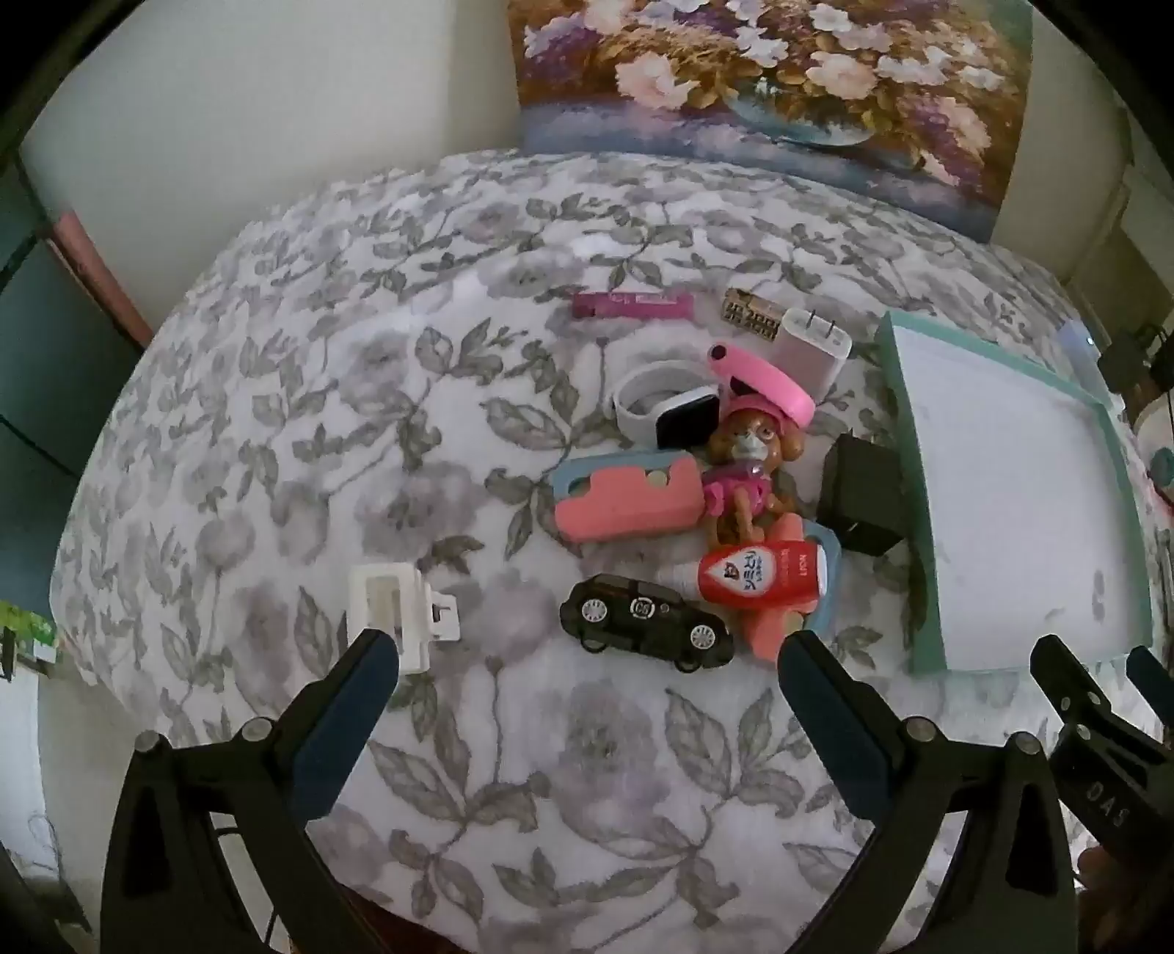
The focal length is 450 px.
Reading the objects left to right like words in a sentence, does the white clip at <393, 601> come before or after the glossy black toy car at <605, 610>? before
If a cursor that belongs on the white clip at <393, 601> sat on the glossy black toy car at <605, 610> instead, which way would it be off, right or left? right
